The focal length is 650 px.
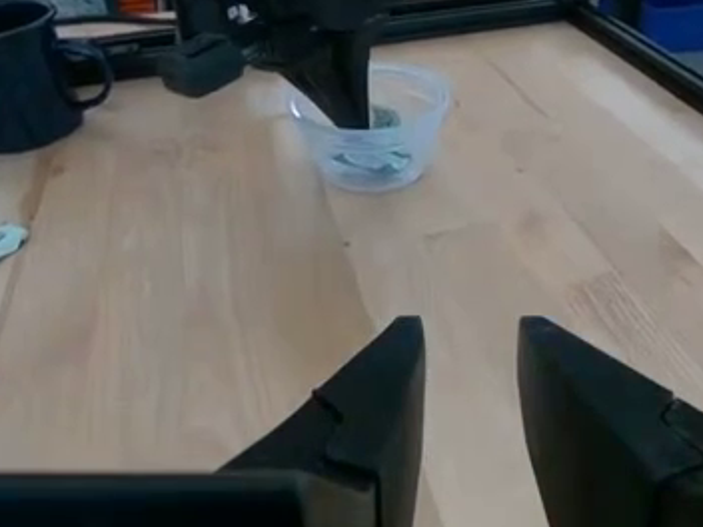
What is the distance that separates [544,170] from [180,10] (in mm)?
358

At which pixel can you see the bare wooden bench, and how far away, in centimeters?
[162,348], 33.1 centimeters

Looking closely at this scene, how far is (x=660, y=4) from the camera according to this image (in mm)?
2516

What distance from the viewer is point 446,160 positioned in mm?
448

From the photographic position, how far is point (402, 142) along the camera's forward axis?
0.399 m

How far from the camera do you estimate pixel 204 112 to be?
530 millimetres

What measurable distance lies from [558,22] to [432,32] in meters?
0.136

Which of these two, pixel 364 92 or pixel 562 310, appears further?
pixel 364 92

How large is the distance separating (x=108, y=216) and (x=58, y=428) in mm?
165

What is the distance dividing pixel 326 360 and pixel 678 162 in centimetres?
28.6

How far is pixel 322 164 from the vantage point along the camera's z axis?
0.426 meters

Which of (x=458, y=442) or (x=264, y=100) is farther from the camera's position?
(x=264, y=100)

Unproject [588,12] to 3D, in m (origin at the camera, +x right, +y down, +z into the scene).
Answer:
(0.236, -0.250, 0.613)

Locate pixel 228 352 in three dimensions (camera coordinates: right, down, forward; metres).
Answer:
(-0.060, 0.043, 0.326)

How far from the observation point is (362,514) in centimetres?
5.2

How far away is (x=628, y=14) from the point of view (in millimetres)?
646

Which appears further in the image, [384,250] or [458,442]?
[384,250]

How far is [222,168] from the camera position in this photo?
46.1cm
